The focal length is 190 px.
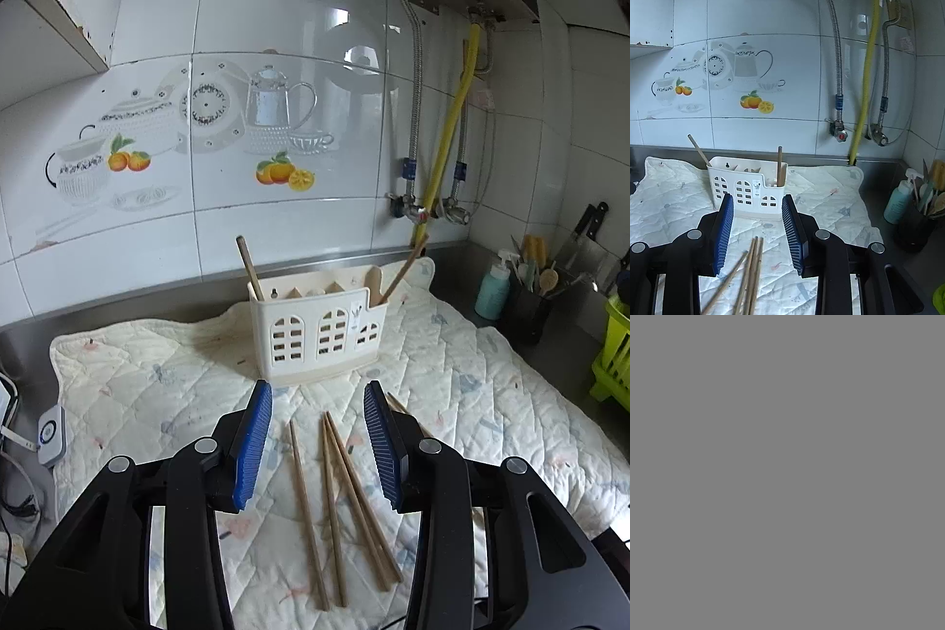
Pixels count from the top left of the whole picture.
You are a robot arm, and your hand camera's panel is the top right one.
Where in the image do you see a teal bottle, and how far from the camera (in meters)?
(899, 198), 0.449 meters

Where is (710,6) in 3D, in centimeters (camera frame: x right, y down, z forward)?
(-20.4, -45.3, 39.3)

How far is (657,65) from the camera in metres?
0.464

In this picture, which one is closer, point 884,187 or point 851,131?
point 851,131

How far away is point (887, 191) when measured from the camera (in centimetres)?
60.8

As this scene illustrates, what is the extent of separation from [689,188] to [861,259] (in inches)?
23.93

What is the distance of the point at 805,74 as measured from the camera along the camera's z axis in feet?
1.611

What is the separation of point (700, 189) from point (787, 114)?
36.4cm

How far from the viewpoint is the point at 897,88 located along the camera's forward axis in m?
0.490

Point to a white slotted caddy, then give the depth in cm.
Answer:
(747, 188), 43.6 cm

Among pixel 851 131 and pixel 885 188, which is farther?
pixel 885 188

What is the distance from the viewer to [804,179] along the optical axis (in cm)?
58.5

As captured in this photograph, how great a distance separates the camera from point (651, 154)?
0.595 meters

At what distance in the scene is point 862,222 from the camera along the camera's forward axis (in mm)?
471

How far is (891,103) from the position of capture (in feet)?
1.675

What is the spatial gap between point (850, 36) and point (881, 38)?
0.333ft

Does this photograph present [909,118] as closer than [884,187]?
Yes

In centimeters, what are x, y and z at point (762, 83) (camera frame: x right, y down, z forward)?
(-6.8, -20.9, 50.5)

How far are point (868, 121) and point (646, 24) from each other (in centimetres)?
68.6
